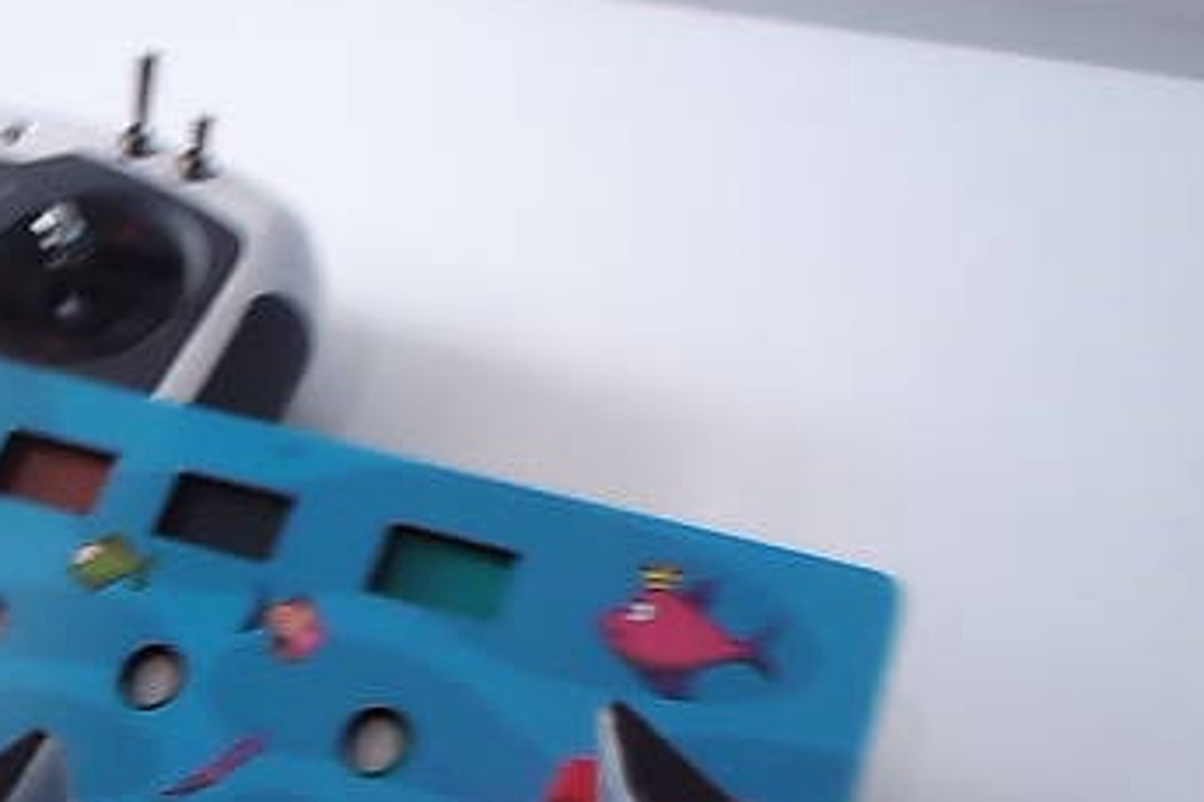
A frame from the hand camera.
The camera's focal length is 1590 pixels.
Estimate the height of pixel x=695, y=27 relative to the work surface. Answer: around 0.000 meters
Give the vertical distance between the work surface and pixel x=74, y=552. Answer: around 0.057 meters
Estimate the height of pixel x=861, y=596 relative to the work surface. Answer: around 0.064 meters
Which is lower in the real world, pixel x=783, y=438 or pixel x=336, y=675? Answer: pixel x=783, y=438
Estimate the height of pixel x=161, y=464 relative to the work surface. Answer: around 0.064 meters
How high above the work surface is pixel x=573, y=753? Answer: around 0.053 meters
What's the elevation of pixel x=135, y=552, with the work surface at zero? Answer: around 0.058 meters
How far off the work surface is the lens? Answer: around 0.280 meters
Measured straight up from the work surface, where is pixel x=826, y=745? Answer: around 0.056 meters
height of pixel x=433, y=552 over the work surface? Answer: around 0.060 meters
